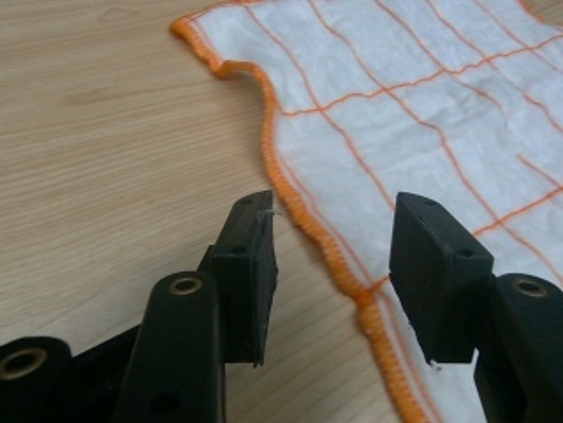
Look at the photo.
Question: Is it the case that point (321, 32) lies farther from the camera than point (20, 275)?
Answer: yep

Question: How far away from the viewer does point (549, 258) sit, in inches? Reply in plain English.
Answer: Its depth is about 6.5 inches.

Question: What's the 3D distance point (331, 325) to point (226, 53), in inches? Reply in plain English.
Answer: Somewhere around 6.0 inches.

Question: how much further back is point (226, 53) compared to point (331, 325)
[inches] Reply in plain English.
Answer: Around 2.8 inches deeper.

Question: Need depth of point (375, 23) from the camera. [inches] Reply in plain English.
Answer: Maybe 9.7 inches.

